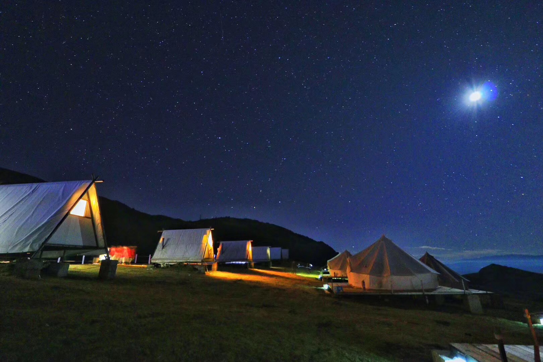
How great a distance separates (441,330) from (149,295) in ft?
37.4

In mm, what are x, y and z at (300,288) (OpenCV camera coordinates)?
(2238, 8198, 19281)

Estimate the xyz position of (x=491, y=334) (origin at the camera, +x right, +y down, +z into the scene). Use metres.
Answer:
(8.36, 5.82, 9.62)

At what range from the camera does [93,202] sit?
602 inches

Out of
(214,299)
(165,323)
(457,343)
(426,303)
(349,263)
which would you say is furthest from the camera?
(349,263)

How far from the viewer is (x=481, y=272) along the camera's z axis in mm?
47812

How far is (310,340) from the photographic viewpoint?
6.44 metres

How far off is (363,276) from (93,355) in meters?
17.6

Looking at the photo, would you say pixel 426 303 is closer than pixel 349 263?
Yes

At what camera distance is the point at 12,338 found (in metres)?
4.27

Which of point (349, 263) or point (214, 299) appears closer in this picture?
point (214, 299)

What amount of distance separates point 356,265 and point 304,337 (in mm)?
14877

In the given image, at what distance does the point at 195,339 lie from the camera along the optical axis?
5289mm

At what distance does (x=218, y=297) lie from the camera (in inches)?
486

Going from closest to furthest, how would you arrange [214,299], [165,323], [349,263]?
[165,323] → [214,299] → [349,263]

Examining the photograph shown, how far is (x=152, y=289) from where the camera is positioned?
12.3 m

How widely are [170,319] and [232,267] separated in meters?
33.1

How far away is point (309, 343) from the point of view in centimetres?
620

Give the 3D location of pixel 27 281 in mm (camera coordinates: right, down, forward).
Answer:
(-9173, 3784, 9492)

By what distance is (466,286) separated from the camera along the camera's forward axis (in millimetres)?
18719

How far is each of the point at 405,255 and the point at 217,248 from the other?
32252 mm

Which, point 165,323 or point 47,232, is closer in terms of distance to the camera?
point 165,323

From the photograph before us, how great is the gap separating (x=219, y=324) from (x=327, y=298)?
1032cm
